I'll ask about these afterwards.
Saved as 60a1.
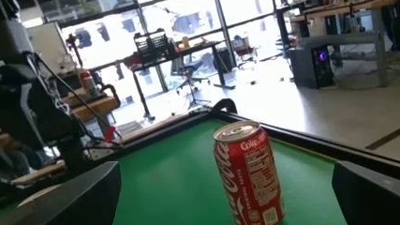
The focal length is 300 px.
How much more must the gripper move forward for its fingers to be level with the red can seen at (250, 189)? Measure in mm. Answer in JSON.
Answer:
{"estimate_mm": 182}
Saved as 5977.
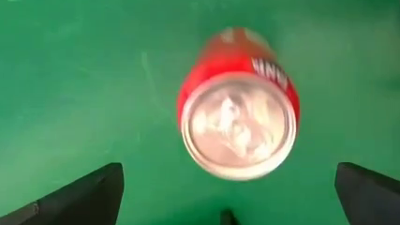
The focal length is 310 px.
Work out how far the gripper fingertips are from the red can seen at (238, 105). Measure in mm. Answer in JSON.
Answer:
{"estimate_mm": 47}
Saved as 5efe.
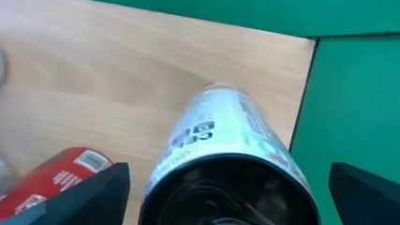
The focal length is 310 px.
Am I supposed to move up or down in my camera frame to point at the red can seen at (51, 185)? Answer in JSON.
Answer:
{"estimate": "down"}
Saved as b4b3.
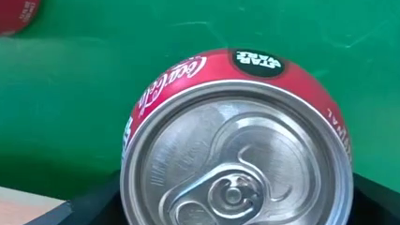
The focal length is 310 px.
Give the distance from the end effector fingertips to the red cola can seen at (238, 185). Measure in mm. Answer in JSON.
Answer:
{"estimate_mm": 37}
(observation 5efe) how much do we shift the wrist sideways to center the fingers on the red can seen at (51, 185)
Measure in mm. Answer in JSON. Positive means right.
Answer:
{"right_mm": -101}
